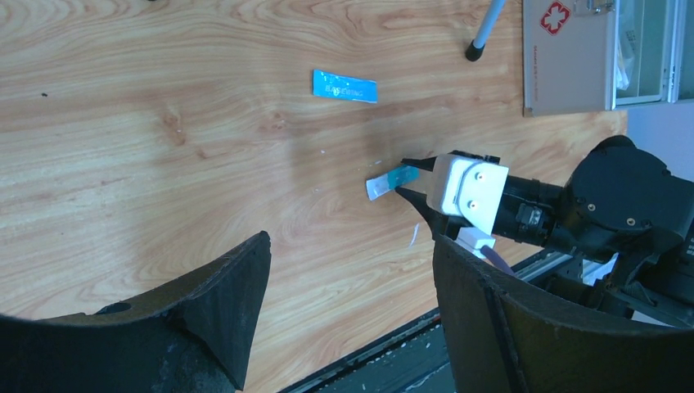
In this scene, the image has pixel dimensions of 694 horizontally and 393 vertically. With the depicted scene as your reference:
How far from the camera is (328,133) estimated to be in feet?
1.205

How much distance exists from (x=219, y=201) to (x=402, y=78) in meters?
0.241

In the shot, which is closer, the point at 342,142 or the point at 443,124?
the point at 342,142

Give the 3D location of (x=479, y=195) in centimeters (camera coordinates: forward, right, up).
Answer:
(24.1, 8.6, 0.3)

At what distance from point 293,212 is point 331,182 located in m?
0.051

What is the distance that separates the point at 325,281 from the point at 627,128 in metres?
0.684

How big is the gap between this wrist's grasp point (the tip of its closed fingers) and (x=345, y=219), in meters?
0.241

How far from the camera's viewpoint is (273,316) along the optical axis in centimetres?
36.2

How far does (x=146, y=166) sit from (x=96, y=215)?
0.053 metres

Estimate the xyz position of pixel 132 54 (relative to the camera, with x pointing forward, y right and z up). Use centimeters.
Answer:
(27.5, -17.3, 11.4)

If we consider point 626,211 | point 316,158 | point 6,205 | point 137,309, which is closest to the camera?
point 137,309

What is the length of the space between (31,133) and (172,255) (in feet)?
0.436

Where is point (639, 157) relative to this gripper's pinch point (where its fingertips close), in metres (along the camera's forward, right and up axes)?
(0.072, 0.183, 0.044)

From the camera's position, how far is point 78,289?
276mm

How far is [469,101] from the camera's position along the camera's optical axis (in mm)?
462

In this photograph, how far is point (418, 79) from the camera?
41.7 centimetres

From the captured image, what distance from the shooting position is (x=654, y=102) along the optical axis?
0.478 m

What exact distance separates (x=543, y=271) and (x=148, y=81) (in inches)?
24.14

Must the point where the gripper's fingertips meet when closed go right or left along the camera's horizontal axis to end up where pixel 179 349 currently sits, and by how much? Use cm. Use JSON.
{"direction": "left", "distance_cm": 3.4}

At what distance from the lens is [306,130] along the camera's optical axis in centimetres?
35.5

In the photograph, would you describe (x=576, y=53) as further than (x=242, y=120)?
Yes

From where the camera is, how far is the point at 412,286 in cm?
45.2

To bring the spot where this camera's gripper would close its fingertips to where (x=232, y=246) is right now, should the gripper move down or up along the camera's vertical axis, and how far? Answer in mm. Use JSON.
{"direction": "down", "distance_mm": 27}

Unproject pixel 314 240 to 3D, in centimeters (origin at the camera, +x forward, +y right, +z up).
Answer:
(37.4, -4.1, -4.3)

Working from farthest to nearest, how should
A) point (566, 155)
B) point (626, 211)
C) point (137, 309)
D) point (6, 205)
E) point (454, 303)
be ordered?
point (566, 155), point (6, 205), point (626, 211), point (454, 303), point (137, 309)

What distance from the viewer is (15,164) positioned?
9.79 inches

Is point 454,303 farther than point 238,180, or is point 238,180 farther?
point 238,180
